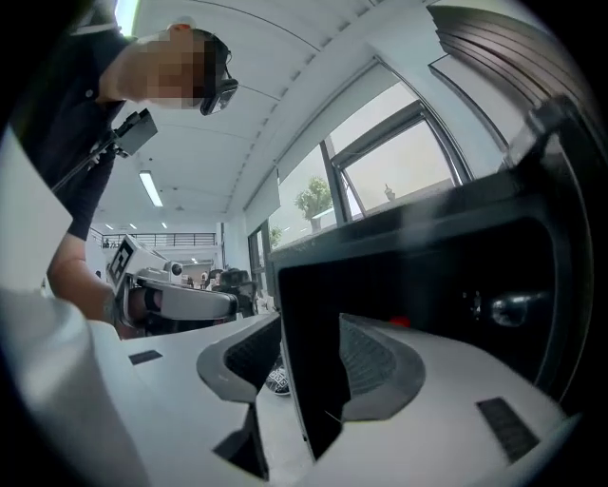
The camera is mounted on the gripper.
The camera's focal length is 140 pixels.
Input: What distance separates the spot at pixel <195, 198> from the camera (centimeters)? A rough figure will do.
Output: About 265 cm
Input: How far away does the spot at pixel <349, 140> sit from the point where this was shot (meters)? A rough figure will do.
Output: About 1.05 m
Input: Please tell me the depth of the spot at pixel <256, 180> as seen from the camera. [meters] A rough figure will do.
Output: About 2.24 m
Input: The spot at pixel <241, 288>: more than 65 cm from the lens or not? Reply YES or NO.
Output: YES
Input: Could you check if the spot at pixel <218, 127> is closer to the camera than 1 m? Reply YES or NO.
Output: NO
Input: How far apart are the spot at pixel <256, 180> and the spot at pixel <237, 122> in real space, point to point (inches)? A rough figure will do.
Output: About 38 in
